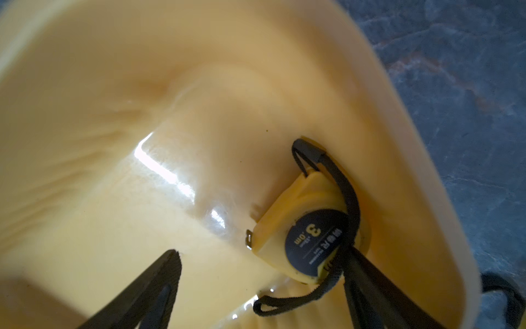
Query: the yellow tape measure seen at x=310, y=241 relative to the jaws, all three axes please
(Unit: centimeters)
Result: 2.6 cm to the right, 1.1 cm up and 0.5 cm forward to get there.
